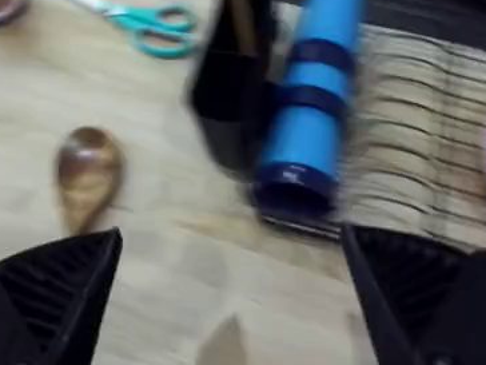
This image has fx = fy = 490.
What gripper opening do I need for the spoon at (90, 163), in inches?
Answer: Somewhere near 2.6 inches.
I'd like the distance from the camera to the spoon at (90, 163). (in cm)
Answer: The camera is 51.6 centimetres from the spoon at (90, 163).
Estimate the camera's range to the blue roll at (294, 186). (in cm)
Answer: Looks like 44.1 centimetres.
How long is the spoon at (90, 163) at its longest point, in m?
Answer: Somewhere around 0.104 metres.
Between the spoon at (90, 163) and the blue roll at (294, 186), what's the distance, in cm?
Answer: It comes to 22.0 centimetres.
